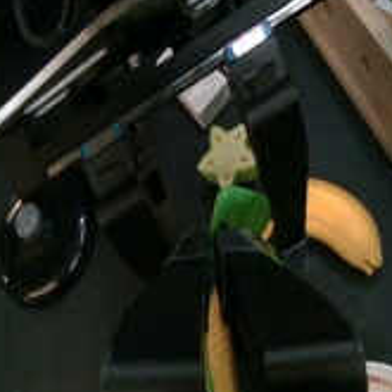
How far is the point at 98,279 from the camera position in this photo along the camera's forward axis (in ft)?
1.226

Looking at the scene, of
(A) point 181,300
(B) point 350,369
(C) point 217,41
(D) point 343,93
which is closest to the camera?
(B) point 350,369

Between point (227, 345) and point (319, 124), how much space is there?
27.5cm

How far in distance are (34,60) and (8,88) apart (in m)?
0.046

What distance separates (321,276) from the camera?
0.312 metres

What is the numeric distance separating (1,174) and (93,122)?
0.373 meters

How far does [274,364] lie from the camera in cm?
7.3

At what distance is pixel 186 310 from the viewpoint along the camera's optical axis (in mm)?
88

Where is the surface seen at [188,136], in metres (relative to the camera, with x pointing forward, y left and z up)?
(0.393, 0.007, 0.047)

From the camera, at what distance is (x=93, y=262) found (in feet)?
1.251

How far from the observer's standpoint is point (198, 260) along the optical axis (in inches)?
4.45

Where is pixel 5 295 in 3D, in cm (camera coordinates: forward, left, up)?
(40.2, 20.7, -8.1)

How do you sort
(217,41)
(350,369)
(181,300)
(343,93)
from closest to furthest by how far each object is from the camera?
(350,369) → (181,300) → (217,41) → (343,93)

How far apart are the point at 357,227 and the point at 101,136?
0.221 metres

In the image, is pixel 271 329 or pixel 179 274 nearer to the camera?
pixel 271 329

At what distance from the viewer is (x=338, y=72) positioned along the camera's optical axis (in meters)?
0.358

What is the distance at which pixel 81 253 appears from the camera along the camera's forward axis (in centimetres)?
37.7

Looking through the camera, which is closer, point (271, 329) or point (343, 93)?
point (271, 329)

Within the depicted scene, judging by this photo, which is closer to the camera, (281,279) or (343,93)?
(281,279)

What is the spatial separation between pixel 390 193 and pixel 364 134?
4.8 cm

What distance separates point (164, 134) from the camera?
40.3 cm

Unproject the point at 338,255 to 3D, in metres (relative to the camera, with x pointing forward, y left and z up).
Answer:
(0.314, -0.120, -0.038)
